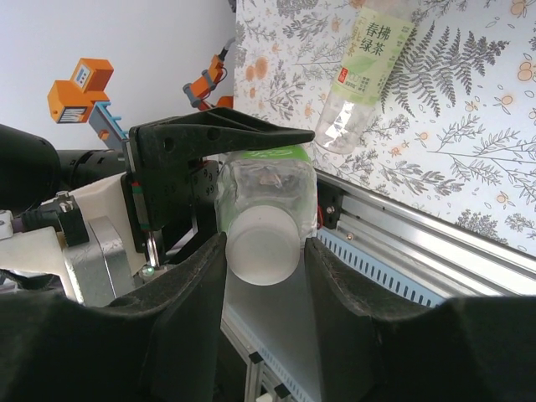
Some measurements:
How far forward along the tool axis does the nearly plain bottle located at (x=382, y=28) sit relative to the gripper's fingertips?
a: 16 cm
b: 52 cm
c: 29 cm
c: 29 cm
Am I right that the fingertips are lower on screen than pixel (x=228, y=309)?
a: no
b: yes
a: no
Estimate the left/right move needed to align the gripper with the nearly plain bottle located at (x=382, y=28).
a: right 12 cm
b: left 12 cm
a: right 12 cm
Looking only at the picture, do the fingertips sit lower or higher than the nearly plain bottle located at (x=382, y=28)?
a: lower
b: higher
a: lower
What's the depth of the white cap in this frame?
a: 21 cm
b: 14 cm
b: 14 cm
